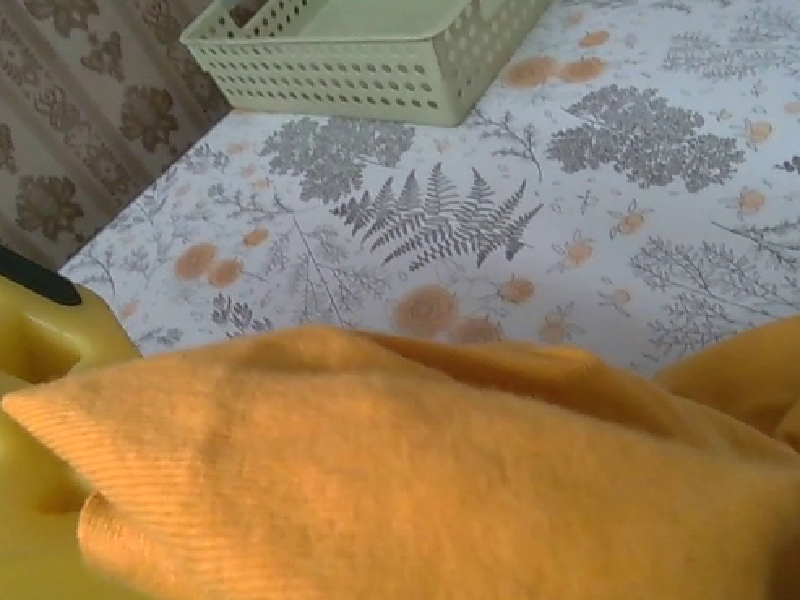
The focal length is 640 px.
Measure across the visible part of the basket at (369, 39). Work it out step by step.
Actual size: about 30.0 cm
Opposite edges: (184, 42), (520, 42)
Size in the image = 520 - 184 = 336 px
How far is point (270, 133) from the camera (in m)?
0.59
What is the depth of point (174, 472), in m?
0.05
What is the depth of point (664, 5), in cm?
47.9
